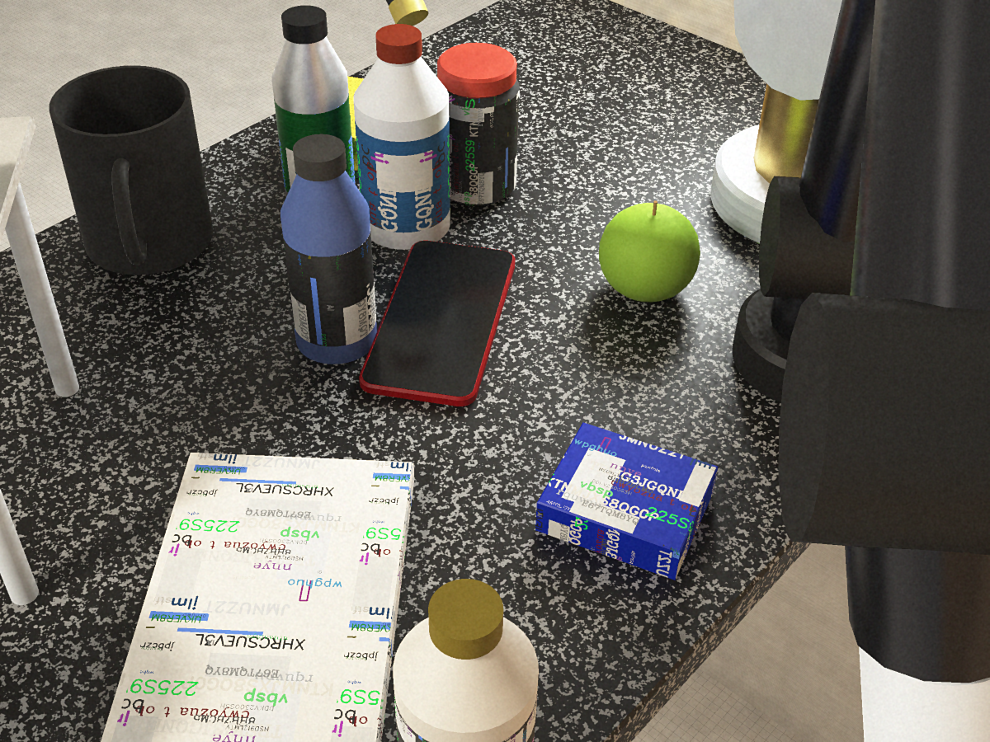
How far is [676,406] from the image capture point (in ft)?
2.542

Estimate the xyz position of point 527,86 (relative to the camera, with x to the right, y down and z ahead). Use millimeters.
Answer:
(28, -242, 1058)

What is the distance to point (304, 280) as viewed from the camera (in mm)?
756

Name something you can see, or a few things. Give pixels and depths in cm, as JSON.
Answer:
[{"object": "bottle", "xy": [465, 672], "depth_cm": 49.6}, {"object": "box", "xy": [626, 500], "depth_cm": 68.5}]

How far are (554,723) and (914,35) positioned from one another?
0.362 m

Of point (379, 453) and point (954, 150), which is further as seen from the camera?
point (379, 453)

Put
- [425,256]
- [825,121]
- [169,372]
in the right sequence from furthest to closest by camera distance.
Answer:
[425,256] → [169,372] → [825,121]

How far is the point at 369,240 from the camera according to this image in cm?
75.8

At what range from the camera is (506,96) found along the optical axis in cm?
87.3

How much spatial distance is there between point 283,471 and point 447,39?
0.545 metres

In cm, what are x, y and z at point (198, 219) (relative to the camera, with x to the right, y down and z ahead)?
(-20.6, -10.5, 86.6)

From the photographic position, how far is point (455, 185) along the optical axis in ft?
2.999

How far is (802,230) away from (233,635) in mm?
381

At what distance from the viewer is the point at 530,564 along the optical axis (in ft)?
2.238

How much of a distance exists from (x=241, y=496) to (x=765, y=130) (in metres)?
0.452

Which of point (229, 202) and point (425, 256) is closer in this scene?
point (425, 256)

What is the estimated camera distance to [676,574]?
2.201 ft

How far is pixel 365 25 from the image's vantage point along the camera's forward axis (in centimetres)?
296.4
